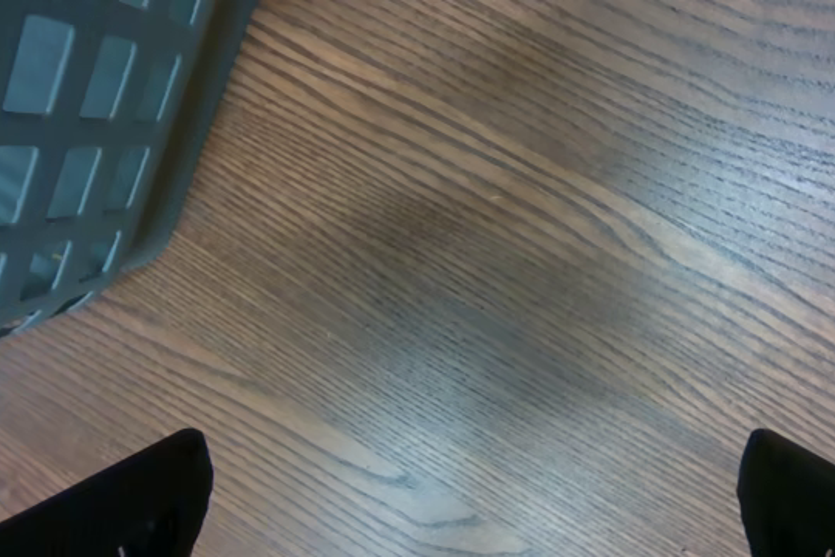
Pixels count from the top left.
- Relative to the gripper, where exactly is the grey basket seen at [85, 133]: left/right, above/below, ahead/behind? Report lengths in mm. Roughly is fine.
- left: 118 mm / up: 45 mm / forward: 87 mm
